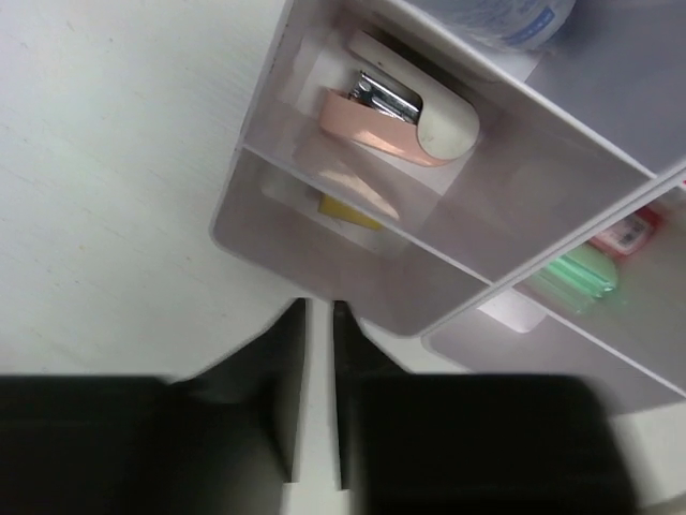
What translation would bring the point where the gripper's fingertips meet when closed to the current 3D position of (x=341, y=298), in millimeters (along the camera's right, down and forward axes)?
(8, -1, 27)

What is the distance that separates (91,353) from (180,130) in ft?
0.559

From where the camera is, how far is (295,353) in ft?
0.368

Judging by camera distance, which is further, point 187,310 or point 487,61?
point 187,310

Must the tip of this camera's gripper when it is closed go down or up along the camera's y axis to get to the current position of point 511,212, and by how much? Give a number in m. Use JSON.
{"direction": "up", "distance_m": 0.034}

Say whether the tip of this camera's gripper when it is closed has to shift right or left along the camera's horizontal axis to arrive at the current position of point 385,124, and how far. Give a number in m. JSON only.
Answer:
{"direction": "right", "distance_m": 0.027}

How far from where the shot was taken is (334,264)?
0.202m

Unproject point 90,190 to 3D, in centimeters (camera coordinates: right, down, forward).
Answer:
(-13.5, -3.9, 23.0)

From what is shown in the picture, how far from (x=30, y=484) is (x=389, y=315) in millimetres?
163

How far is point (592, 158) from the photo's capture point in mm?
117

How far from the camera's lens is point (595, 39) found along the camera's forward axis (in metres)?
0.148

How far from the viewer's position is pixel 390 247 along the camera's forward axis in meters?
0.233

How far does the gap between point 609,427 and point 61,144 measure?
0.856ft

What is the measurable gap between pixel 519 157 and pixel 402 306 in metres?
0.078

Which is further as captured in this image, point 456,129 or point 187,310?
point 187,310

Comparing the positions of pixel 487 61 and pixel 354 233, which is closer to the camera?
pixel 487 61

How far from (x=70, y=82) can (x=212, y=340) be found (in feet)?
0.536

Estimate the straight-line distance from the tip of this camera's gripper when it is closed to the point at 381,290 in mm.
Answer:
61

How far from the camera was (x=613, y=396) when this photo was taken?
0.608 ft

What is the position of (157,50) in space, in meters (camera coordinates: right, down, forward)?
(-0.084, -0.099, 0.197)

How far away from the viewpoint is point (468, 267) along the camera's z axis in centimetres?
13.9

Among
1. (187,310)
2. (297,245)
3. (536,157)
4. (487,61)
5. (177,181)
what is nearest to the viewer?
(487,61)

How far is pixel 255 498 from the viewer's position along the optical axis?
0.245ft

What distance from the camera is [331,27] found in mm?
186

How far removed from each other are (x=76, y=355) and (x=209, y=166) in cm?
17.1

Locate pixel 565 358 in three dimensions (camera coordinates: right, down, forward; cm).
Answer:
(12.0, 5.1, 21.8)

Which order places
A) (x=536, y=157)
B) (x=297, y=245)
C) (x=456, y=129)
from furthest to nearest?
(x=297, y=245) > (x=456, y=129) > (x=536, y=157)
